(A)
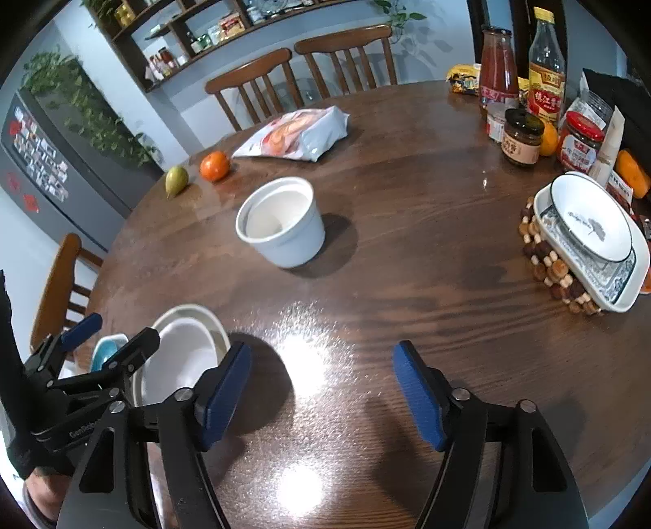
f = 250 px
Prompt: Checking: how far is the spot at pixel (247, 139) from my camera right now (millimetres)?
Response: 498

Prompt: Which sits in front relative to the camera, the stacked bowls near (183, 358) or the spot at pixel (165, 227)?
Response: stacked bowls near (183, 358)

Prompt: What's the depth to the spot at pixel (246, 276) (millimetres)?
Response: 284

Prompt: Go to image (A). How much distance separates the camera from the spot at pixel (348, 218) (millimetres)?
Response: 279

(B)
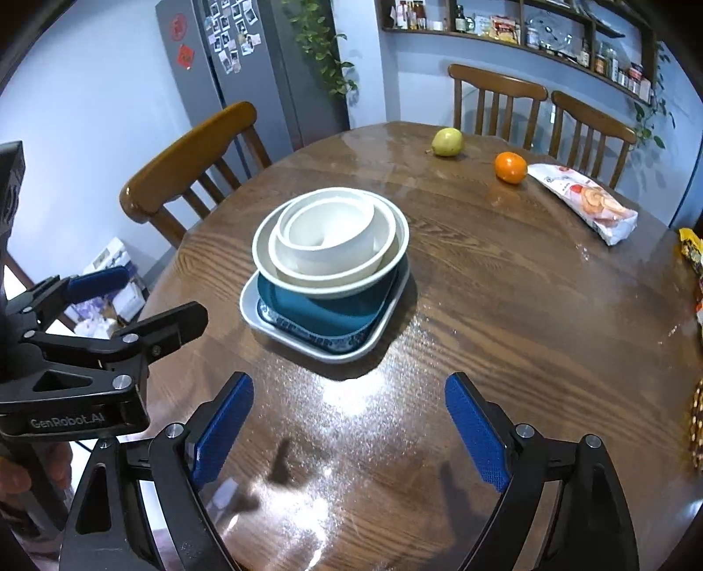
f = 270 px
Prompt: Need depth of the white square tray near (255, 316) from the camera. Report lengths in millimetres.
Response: 259

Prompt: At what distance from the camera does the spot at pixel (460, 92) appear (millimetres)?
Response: 831

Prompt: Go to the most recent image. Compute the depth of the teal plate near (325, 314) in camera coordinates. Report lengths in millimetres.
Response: 238

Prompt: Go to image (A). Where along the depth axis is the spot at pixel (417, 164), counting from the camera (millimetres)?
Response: 293

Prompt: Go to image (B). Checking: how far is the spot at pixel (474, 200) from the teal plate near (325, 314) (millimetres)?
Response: 288

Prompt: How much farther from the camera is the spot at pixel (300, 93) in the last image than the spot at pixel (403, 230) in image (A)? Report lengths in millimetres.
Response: 713

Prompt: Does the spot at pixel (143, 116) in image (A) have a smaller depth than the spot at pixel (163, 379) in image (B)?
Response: no

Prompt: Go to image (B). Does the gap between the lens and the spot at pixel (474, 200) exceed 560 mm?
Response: no

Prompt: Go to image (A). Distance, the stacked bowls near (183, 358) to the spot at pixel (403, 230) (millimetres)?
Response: 271

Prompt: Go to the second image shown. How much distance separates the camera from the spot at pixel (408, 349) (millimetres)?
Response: 236

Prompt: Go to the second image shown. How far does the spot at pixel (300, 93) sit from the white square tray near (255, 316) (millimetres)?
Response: 1204

